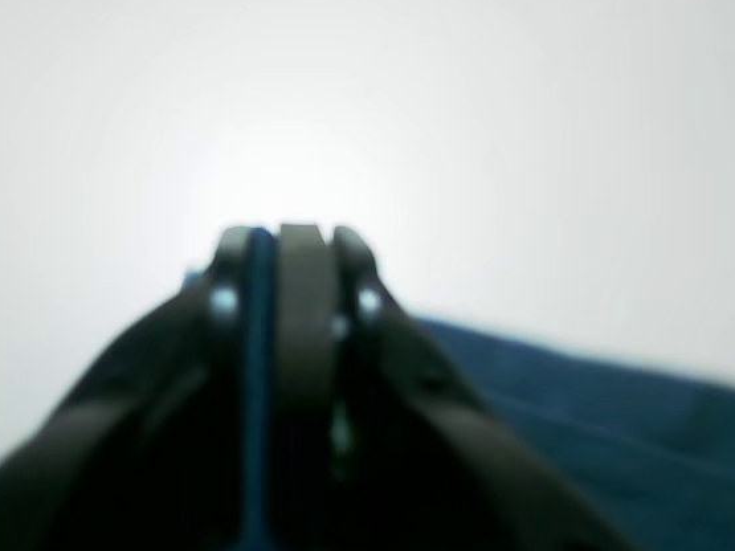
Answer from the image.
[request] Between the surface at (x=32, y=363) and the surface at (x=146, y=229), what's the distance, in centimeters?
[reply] 4.3
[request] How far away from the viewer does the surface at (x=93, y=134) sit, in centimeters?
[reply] 18.6
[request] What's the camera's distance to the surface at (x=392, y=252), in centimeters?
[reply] 18.0
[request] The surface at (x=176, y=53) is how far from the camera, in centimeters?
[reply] 20.1
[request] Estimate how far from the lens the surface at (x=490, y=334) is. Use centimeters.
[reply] 17.2
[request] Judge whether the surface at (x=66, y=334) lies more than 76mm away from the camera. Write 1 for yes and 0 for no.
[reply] 1
